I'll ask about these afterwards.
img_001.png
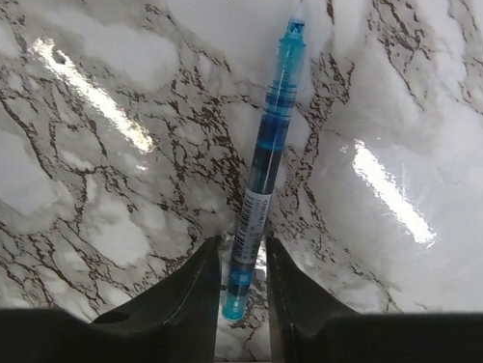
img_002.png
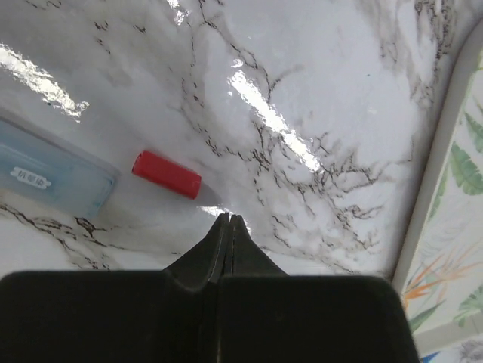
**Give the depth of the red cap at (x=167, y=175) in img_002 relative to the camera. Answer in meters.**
~0.134 m

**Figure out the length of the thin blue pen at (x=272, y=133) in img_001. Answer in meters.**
~0.121 m

